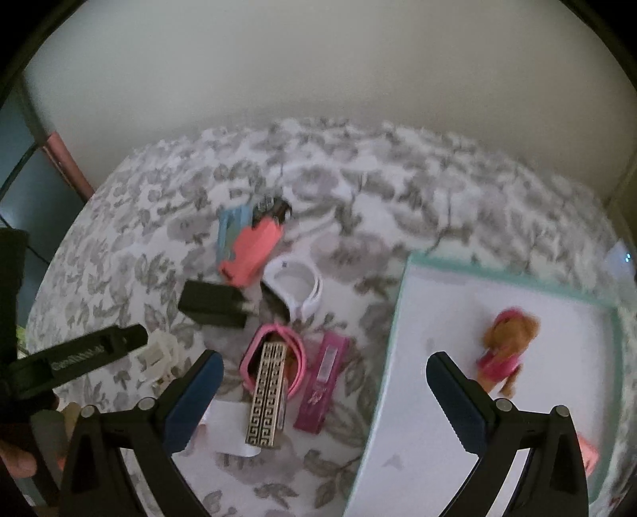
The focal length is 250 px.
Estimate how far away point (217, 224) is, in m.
0.275
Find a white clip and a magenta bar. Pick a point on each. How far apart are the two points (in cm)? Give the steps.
White clip: pixel (155, 356), depth ≈ 17.8 cm
Magenta bar: pixel (322, 381), depth ≈ 16.9 cm
Offset in the image plane ≈ 15.2 cm
Depth offset = 17.8 − 16.9 = 0.9 cm
Distance = √(offset in the image plane² + depth offset²) = √(15.2² + 0.9²) = 15.2 cm
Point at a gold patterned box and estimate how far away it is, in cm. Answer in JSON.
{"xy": [268, 393], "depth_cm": 15.2}
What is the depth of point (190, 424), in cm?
6.8
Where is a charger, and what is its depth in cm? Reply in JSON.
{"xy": [212, 304], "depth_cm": 18.0}
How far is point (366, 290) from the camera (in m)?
0.210
